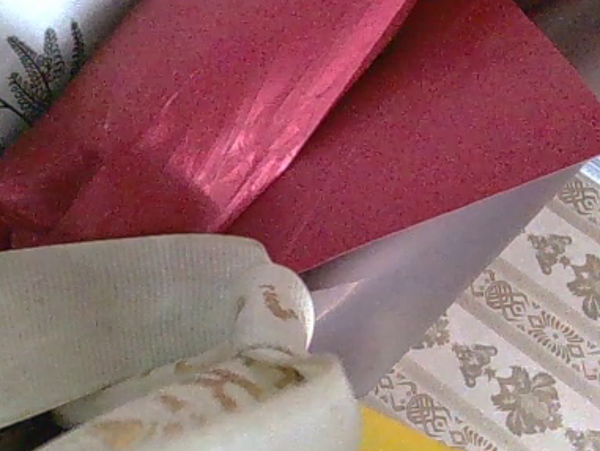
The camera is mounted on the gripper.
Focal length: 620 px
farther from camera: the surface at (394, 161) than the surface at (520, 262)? Nope
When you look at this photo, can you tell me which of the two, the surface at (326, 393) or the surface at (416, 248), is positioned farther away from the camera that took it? The surface at (416, 248)
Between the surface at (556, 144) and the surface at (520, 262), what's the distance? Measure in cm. 58.2 centimetres
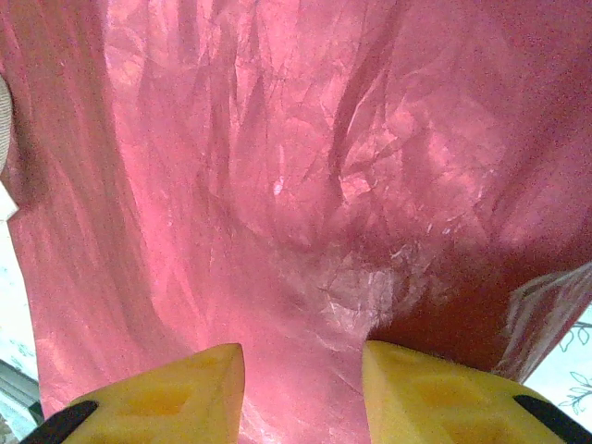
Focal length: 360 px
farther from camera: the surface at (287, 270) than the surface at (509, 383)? Yep
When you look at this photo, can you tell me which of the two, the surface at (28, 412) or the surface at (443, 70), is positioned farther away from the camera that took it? The surface at (28, 412)
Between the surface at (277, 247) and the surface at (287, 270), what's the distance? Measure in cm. 0.7 centimetres
